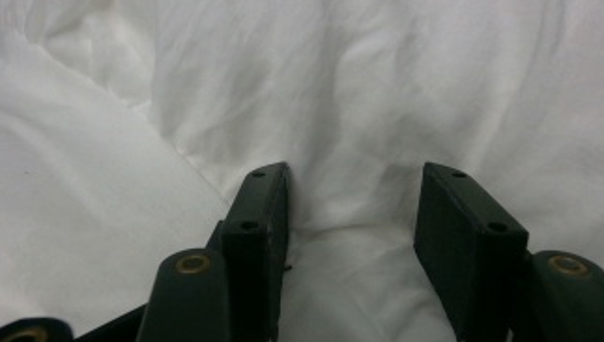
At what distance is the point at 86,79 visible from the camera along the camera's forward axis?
16.9cm

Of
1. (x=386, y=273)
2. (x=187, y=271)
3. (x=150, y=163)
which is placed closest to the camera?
(x=187, y=271)

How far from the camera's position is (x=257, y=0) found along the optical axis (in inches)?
4.66

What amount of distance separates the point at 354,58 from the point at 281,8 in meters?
0.03

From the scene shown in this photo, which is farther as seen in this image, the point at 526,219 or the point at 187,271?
the point at 526,219

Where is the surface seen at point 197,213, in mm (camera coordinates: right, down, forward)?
(-32, 13, 125)

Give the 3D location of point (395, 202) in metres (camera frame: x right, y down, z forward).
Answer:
(0.026, 0.009, 0.111)

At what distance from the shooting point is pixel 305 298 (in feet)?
0.31

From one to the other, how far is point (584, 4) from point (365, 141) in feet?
0.25

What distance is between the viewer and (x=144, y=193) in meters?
0.13

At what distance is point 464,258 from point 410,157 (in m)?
0.04

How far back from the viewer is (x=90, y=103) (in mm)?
165

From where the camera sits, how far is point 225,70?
12.2 cm

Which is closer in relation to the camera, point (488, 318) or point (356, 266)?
point (488, 318)

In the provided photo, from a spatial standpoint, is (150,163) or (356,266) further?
(150,163)

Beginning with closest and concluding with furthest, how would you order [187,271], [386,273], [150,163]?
1. [187,271]
2. [386,273]
3. [150,163]

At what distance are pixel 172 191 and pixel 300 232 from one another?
0.151 feet

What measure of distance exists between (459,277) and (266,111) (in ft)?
0.23

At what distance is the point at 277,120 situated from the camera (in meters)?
0.12

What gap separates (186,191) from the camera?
0.13m

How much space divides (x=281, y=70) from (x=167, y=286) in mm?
69

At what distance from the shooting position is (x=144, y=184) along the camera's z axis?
136mm

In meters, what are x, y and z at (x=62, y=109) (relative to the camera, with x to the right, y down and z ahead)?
(-0.096, -0.025, 0.166)
